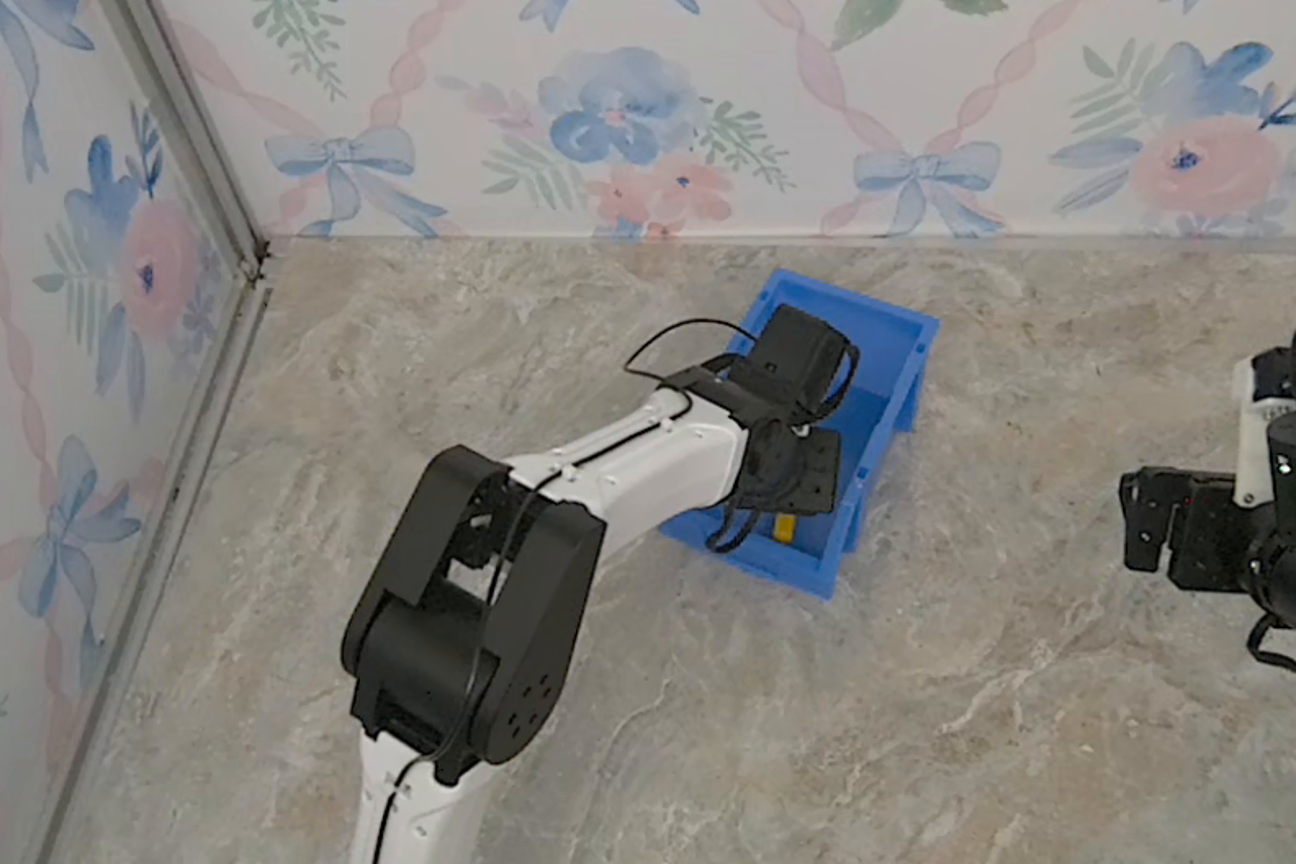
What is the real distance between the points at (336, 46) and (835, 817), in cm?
77.5
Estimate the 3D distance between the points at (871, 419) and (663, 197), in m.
0.383
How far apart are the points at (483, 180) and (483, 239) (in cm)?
6.2
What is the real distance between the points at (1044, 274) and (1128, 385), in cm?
14.9
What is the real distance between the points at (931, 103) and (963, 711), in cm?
54.9
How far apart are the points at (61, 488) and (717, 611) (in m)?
0.519
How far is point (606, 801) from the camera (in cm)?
88.2
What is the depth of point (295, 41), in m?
1.079
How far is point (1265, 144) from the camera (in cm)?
116.7
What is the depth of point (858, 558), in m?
1.007
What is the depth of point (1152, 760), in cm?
90.3
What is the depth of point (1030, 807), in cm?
87.9
